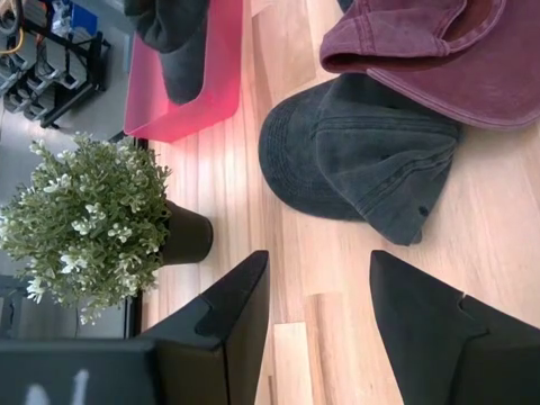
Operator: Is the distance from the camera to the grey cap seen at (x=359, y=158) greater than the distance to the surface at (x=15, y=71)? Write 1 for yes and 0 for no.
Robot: 0
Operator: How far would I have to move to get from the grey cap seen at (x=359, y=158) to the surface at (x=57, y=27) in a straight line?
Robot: 343.4 centimeters
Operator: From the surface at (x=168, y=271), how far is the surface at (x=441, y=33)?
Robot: 44.3 centimeters
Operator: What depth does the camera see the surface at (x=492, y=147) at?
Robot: 28.7 centimeters
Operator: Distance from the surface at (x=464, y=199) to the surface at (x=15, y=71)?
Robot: 336.5 centimeters
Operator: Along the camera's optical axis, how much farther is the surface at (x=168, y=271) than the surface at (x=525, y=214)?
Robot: 26.8 centimeters
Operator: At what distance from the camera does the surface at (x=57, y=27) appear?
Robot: 294.3 centimeters
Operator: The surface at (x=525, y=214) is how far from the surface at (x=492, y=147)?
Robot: 6.0 centimeters
